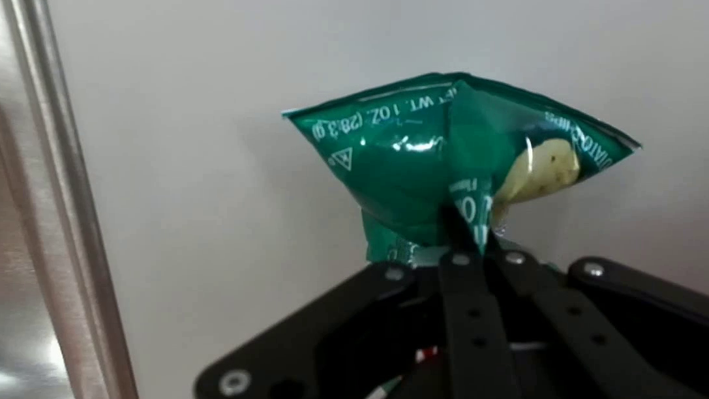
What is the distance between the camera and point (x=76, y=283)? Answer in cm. 24.4cm
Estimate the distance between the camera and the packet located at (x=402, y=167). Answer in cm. 14.4cm
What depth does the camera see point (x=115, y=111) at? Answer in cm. 20.6cm
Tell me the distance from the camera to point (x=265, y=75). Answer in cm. 19.8cm
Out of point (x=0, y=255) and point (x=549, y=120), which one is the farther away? point (x=0, y=255)
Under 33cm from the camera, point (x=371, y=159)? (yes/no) yes
